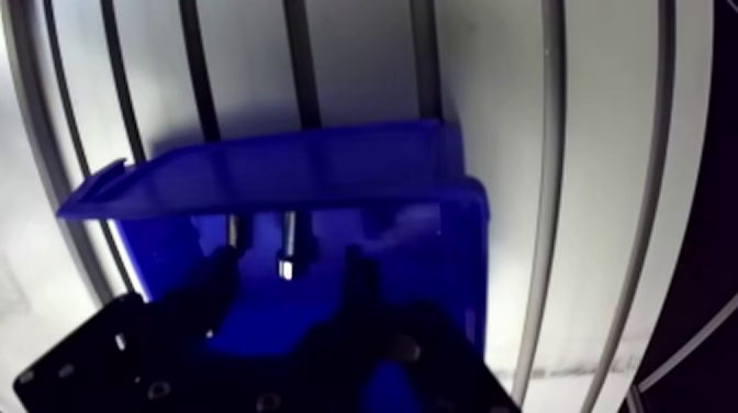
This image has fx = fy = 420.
- viewer distance to the point at column 354, row 183 (centimeters): 11.0
- est. distance the point at column 148, row 252 to the point at column 116, row 144 (centimeters): 6.3
- the point at column 684, row 125 → the point at column 582, row 90 length (centimeters): 5.3
